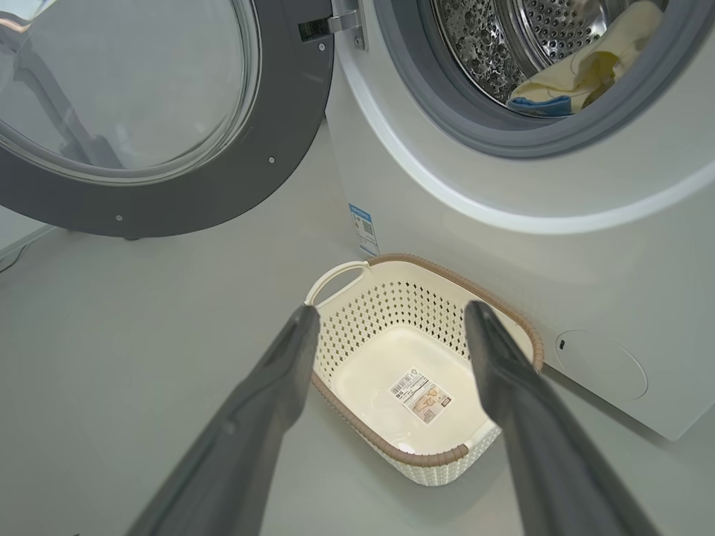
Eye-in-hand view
How far away from the viewer does the washing machine door at (126, 200) sit? Tell me briefly. That's 0.468 m.
Check which of the clothes at (588, 68) and the surface at (432, 160) is farther from the camera. Tell me briefly. I'd go with the surface at (432, 160).
Can you see whether the surface at (669, 228) or the surface at (7, 369) is farther from the camera? Tell me briefly. Looks like the surface at (7, 369).
Camera distance of the surface at (608, 362)? Tell me briefly. It's about 0.388 m away.
So how far away from us is the surface at (14, 27) in this picture? Tell me briefly. 0.333 m, roughly.
What depth does the camera see the surface at (605, 364) at? Tell me briefly. The surface at (605, 364) sits about 0.394 m away.
Find the real distance, not the image one, between the washing machine door at (126, 200) and the clothes at (588, 68). Tell me briefly. They're about 0.549 m apart.
